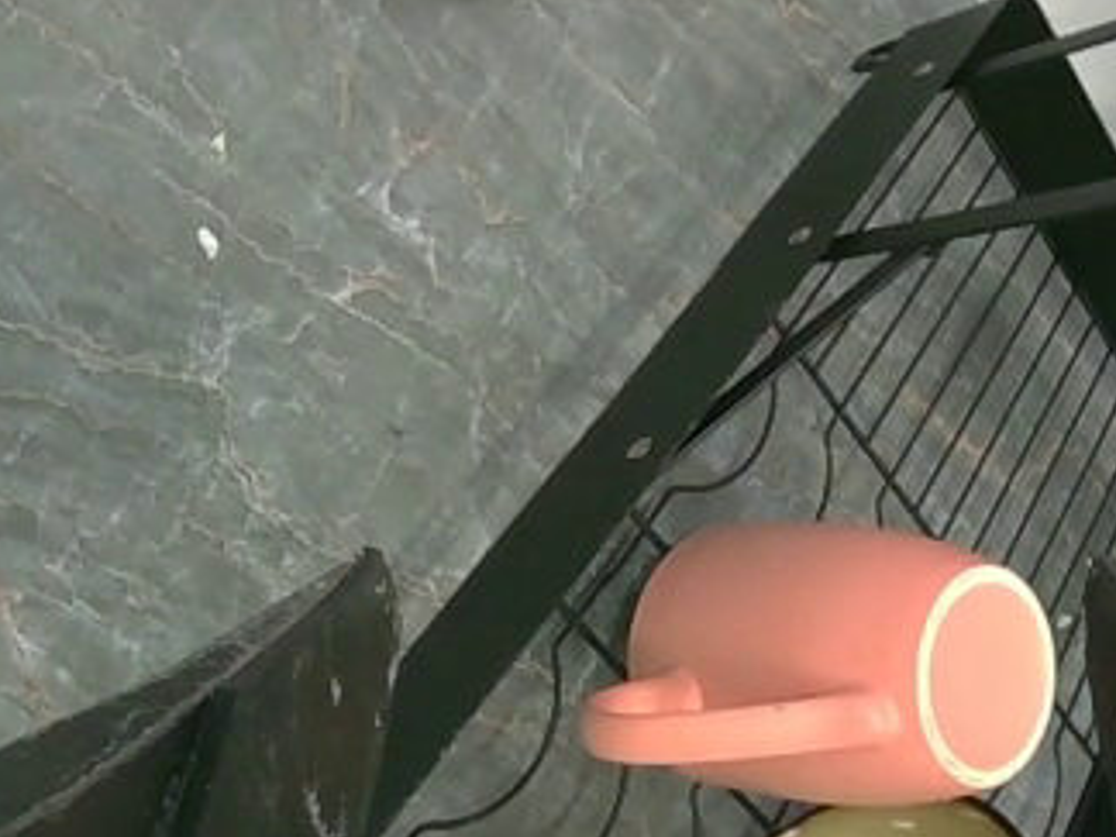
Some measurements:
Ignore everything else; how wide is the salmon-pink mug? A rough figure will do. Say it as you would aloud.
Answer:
Seven centimetres.
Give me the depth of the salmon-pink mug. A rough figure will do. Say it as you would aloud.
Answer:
Thirty-five centimetres.
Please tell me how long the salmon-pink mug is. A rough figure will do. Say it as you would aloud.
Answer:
Twelve centimetres.
